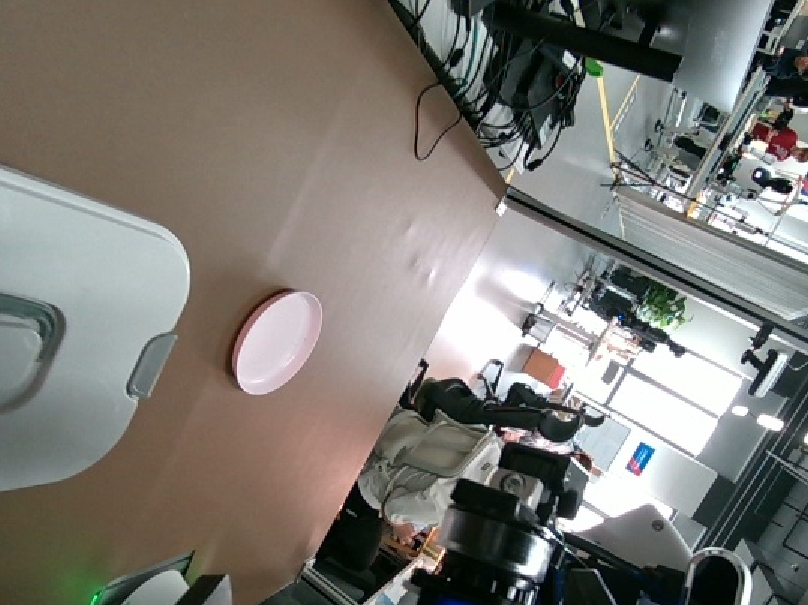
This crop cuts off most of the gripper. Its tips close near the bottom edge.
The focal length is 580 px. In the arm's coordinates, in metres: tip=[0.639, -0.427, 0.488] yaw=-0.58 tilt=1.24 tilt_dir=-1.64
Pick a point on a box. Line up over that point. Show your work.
Box: pixel (45, 345)
Spot straight below the gripper: (404, 584)
Error right in the picture: about 0.000 m
Error up in the picture: about -0.173 m (measured parallel to the ground, though from here the point appears above the landing spot)
Picture right, in the arm's axes = (cos(yaw), sin(yaw)) = (cos(-0.58), sin(-0.58)) = (0.836, -0.548)
Picture up, in the arm's axes = (-sin(yaw), cos(yaw)) = (0.548, 0.836)
Move = error right * picture right + error up * picture up = 0.000 * (0.836, -0.548) + (-0.173) * (0.548, 0.836) = (-0.095, -0.145) m
New position = tip + move = (0.639, -0.427) + (-0.095, -0.145) = (0.544, -0.572) m
Length of the move = sqrt((-0.095)^2 + (-0.145)^2) = 0.173 m
Already lined up (within 0.02 m)? 0.173 >= 0.02, so no
